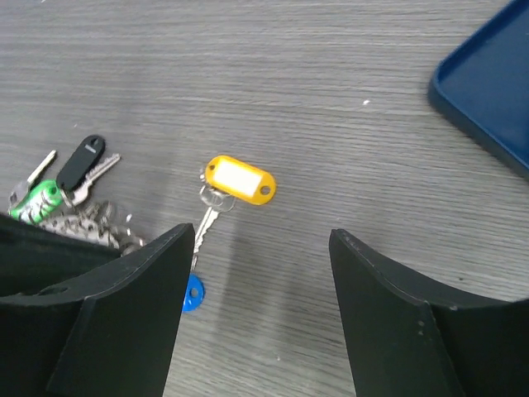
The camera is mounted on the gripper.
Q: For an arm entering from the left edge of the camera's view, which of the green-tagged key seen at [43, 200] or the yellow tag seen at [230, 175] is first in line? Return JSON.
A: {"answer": "the green-tagged key"}
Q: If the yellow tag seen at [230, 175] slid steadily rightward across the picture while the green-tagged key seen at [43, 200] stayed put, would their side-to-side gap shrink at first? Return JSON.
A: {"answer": "no"}
